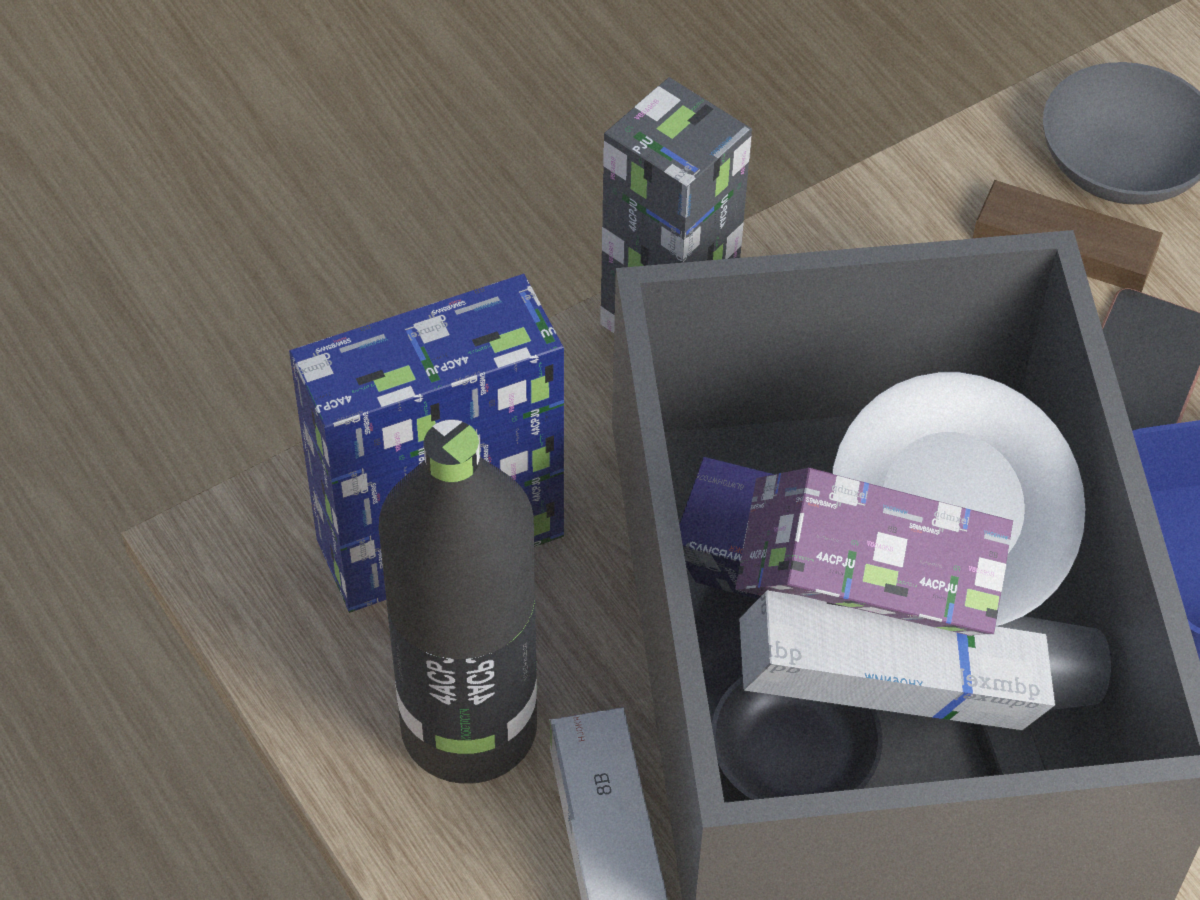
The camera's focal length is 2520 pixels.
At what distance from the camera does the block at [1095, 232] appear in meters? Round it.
The camera is 1.8 meters from the block at [1095, 232].
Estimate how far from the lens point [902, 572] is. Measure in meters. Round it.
It's roughly 1.4 meters from the lens.
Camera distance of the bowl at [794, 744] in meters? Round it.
It's 1.6 meters away.
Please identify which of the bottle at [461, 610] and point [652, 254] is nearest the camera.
The bottle at [461, 610] sits closer.
